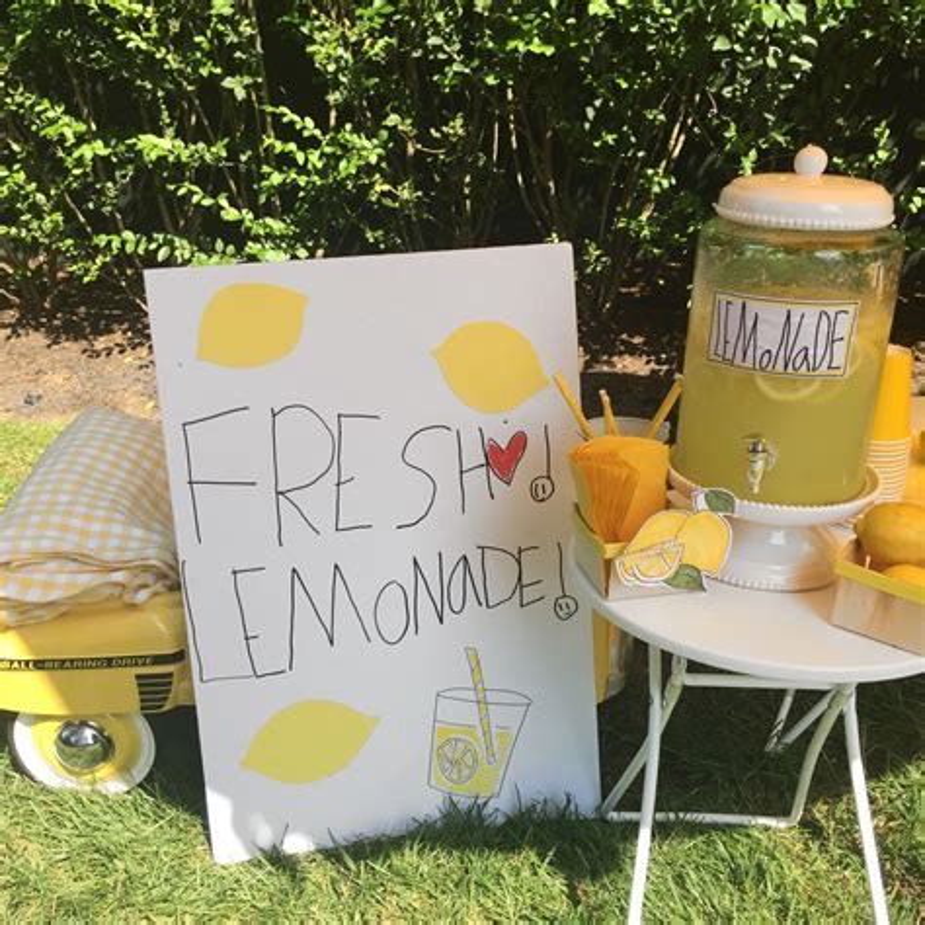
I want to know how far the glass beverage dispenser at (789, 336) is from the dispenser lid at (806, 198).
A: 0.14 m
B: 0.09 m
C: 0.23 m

A

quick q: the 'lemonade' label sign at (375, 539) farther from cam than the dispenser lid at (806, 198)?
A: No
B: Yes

B

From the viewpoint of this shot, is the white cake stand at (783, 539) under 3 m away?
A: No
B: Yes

B

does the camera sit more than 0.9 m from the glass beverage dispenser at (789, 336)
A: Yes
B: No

A

